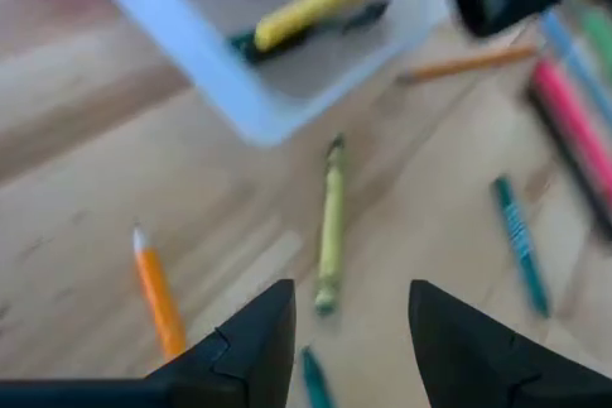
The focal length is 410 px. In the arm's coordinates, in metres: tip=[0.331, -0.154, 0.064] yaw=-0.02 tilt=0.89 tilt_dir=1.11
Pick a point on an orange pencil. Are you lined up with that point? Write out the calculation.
Orange pencil: pixel (169, 326)
Where the gripper would land if it went straight down: (258, 344)
Gap right in the picture ≈ -0.037 m
Gap up in the picture ≈ 0.003 m
Picture right, in the arm's axes = (cos(yaw), sin(yaw)) = (cos(-0.02), sin(-0.02)) = (1.000, -0.020)
Picture up, in the arm's axes = (-sin(yaw), cos(yaw)) = (0.020, 1.000)
Move = gap right × picture right + gap up × picture up = -0.037 × (1.000, -0.020) + 0.003 × (0.020, 1.000) = (-0.037, 0.004) m
Goal = tip + move = (0.331, -0.154) + (-0.037, 0.004) = (0.294, -0.150) m
Distance to move = √((-0.037)² + 0.004²) = 0.037 m
Lined up (within 0.02 m)? 0.037 ≥ 0.02, so no
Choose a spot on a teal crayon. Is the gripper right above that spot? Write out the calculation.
Teal crayon: pixel (520, 239)
Where the gripper would land if it went straight down: (258, 344)
Gap right in the picture ≈ 0.178 m
Gap up in the picture ≈ 0.082 m
Picture right, in the arm's axes = (cos(yaw), sin(yaw)) = (cos(-0.02), sin(-0.02)) = (1.000, -0.020)
Picture up, in the arm's axes = (-sin(yaw), cos(yaw)) = (0.020, 1.000)
Move = gap right × picture right + gap up × picture up = 0.178 × (1.000, -0.020) + 0.082 × (0.020, 1.000) = (0.180, 0.078) m
Goal = tip + move = (0.331, -0.154) + (0.180, 0.078) = (0.511, -0.076) m
Distance to move = √(0.180² + 0.078²) = 0.196 m
Lined up (within 0.02 m)? 0.196 ≥ 0.02, so no
